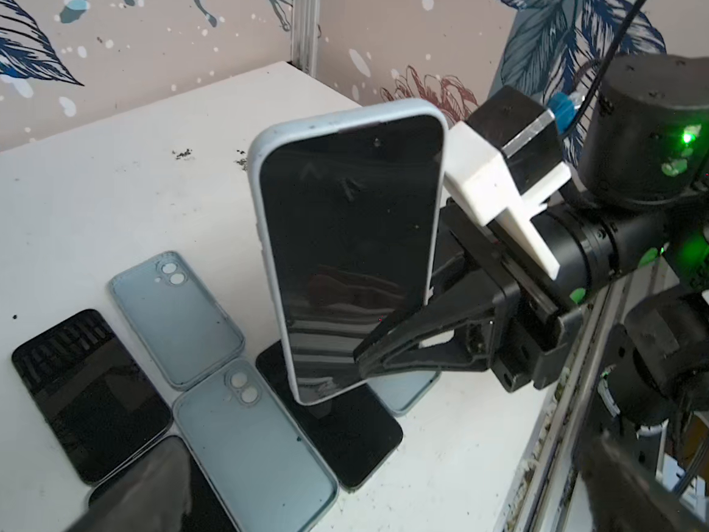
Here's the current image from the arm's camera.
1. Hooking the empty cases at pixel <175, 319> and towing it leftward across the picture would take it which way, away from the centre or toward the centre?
away from the centre
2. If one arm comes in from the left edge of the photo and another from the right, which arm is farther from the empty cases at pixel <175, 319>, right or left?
right
